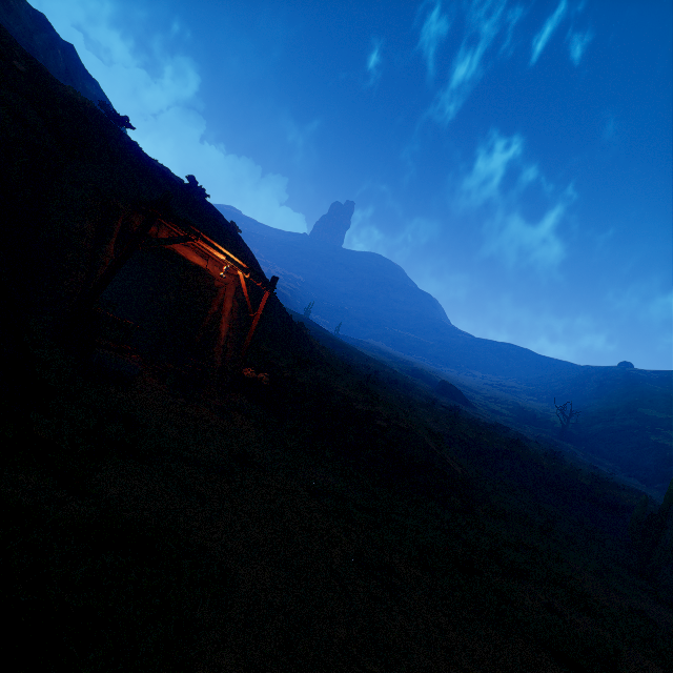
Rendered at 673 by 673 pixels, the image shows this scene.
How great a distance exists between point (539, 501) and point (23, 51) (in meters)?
29.8

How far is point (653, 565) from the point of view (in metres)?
12.6

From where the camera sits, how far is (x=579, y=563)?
1022cm

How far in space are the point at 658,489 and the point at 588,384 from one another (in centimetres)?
4914

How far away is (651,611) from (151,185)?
20.8 m

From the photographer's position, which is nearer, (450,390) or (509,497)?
(509,497)

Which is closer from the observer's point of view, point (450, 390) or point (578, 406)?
point (450, 390)

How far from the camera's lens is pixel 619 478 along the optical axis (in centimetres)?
3584

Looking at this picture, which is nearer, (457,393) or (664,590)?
(664,590)

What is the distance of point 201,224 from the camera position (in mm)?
14914

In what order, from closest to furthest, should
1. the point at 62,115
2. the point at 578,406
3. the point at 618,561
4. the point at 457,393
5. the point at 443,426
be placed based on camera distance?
the point at 62,115, the point at 618,561, the point at 443,426, the point at 457,393, the point at 578,406

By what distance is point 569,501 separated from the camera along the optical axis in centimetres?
1964

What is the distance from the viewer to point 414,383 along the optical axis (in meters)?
50.4

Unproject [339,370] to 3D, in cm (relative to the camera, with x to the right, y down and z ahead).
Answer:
(15, 194, 1912)

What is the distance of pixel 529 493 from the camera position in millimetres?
19094

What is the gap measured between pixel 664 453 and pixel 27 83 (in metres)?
62.8

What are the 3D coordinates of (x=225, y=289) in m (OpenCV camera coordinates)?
(-4.65, -1.96, 14.11)

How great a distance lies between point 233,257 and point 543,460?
2407 centimetres

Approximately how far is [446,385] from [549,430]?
18.6 meters

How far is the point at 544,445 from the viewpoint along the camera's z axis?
38.6 meters

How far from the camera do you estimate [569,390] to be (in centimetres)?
7831

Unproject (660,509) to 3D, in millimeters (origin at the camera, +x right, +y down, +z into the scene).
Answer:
(12894, 6876, 13375)

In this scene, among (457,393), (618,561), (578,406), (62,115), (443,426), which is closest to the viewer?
(62,115)
